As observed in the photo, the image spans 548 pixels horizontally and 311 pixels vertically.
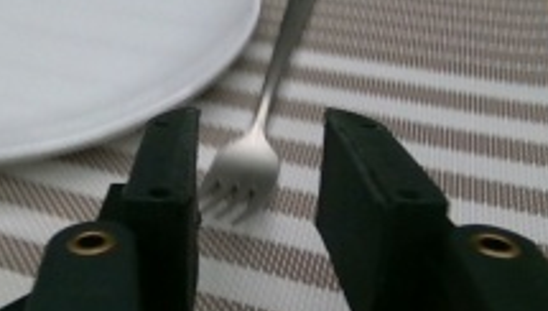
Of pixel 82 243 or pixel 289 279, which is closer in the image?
pixel 82 243

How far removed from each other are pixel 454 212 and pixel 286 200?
54 mm

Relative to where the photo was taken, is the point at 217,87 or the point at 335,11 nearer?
the point at 217,87

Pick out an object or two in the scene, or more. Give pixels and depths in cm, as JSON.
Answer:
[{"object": "fork", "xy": [274, 80], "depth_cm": 22.6}, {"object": "striped placemat", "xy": [439, 67], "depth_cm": 24.0}, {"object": "white plate", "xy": [29, 24], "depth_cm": 25.0}]

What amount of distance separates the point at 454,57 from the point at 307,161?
0.298 feet

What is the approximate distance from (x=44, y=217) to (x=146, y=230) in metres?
0.122

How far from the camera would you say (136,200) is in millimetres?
72

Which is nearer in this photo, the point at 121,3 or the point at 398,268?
the point at 398,268

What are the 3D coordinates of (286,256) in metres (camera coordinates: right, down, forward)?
(0.003, 0.031, 0.173)

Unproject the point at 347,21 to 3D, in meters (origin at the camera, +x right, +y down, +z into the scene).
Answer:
(0.034, -0.063, 0.263)

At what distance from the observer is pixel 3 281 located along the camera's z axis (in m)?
0.163

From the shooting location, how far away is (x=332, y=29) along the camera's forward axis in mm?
258

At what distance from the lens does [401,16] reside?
0.266 meters

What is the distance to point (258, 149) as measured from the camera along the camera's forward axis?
20.2cm

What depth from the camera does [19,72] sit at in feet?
0.738

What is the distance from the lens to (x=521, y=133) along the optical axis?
21.3 cm

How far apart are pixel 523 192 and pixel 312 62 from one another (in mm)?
96

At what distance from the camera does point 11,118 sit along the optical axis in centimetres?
20.5
